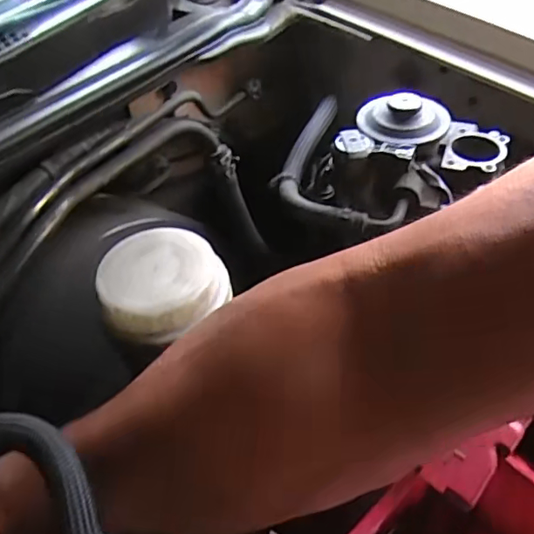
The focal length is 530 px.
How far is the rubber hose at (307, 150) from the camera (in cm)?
40.3
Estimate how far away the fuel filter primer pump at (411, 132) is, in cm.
37.2
